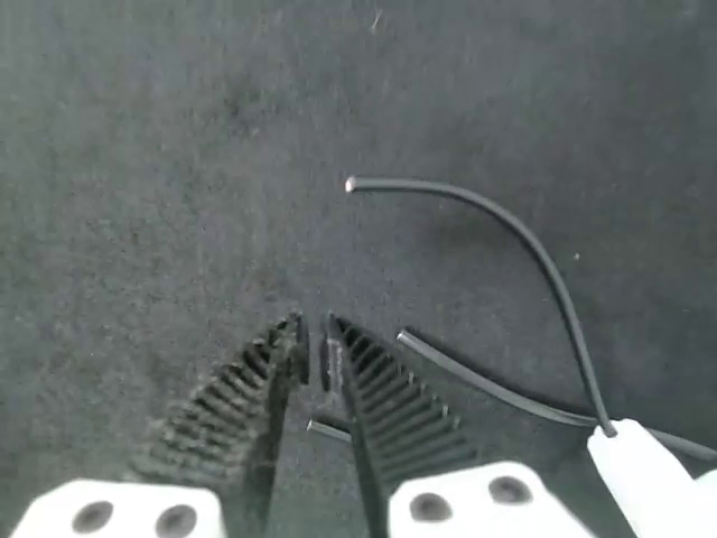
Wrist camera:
Operator: From this vantage point, how far off is the white plug located at [649, 474]?
Robot: 0.164 metres
Operator: Give me the depth of the spot at pixel [122, 212].
Robot: 0.173 metres
Operator: What is the true 3D distance from the white plug located at [649, 474] to the spot at pixel [178, 117]?
Robot: 0.192 metres
Operator: how far away is the spot at pixel [575, 275] from the camera in this shot
Robot: 0.174 metres
